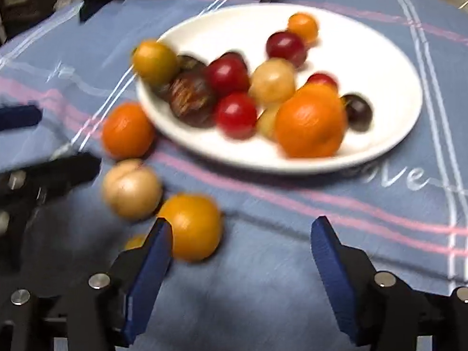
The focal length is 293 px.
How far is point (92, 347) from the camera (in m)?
0.048
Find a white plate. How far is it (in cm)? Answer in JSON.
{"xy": [399, 67], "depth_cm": 24.8}
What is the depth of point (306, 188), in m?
0.189
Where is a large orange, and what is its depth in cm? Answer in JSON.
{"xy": [310, 125], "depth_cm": 16.4}
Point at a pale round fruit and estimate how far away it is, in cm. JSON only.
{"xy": [132, 189], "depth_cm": 17.0}
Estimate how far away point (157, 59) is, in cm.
20.5
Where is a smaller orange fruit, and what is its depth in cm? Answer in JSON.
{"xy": [193, 227], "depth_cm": 14.4}
